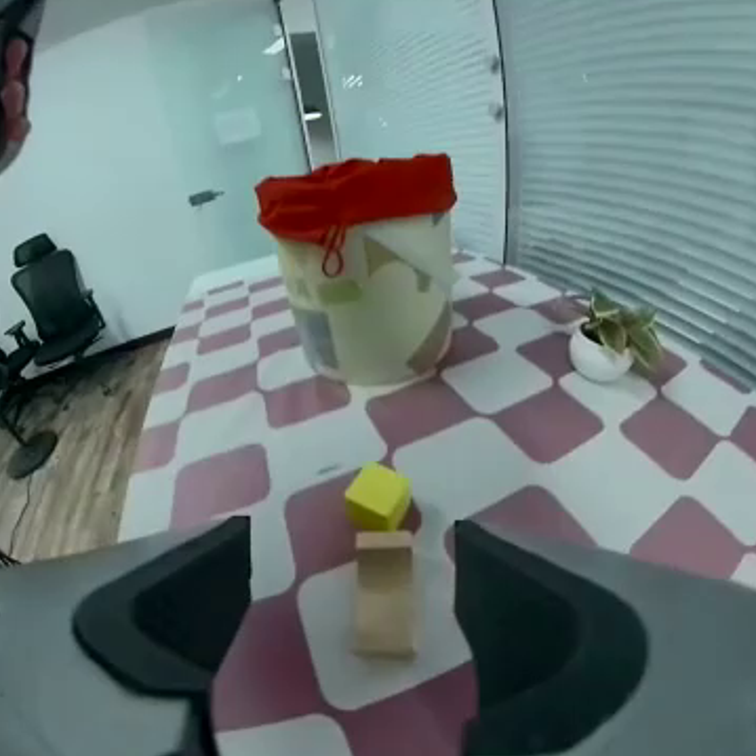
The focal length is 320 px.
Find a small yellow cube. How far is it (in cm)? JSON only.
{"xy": [378, 495], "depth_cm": 17.7}
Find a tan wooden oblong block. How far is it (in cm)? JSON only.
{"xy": [388, 599], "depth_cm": 13.5}
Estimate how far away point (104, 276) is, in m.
2.074
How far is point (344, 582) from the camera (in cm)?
16.4
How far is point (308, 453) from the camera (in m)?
0.250
